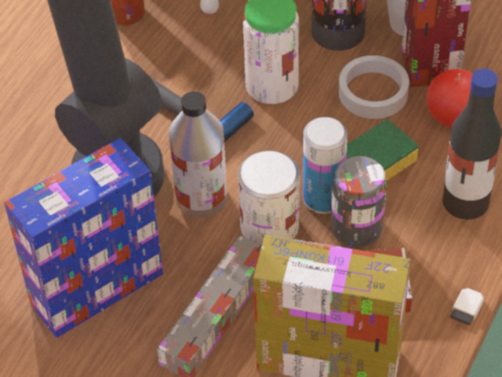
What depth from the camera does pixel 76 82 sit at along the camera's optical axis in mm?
1692

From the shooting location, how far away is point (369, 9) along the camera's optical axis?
2.05 m

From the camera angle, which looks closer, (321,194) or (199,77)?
(321,194)

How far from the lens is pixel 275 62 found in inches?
73.66

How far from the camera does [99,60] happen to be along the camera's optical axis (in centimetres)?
165.8

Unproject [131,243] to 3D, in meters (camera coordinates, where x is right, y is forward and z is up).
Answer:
(-0.141, 1.682, -0.065)

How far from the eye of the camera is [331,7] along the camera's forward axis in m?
1.94

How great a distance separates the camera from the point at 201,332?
1.67 meters

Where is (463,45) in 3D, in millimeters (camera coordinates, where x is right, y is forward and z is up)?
(283, 1901, 190)

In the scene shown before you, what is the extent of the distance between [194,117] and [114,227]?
6.68 inches

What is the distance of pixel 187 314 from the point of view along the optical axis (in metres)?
1.69

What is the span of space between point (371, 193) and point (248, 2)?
321mm

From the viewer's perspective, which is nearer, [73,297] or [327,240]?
[73,297]

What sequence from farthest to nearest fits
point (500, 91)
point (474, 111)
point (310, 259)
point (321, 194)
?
point (500, 91) > point (321, 194) > point (474, 111) > point (310, 259)

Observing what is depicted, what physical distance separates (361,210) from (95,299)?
338 mm

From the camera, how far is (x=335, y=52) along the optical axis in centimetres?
199.9

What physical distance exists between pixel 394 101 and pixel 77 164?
493 millimetres
